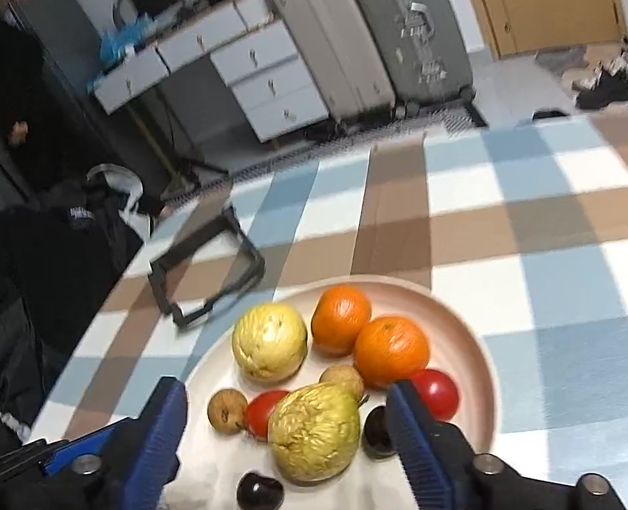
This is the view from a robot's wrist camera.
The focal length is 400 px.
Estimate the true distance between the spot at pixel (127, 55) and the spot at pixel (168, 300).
205.2 cm
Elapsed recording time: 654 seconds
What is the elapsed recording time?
The elapsed recording time is 654 seconds.
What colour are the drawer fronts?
The drawer fronts are white.
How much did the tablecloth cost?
I can't tell the tablecloth's price from the photo.
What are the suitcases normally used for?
They are normally used for carrying clothes and belongings when travelling.
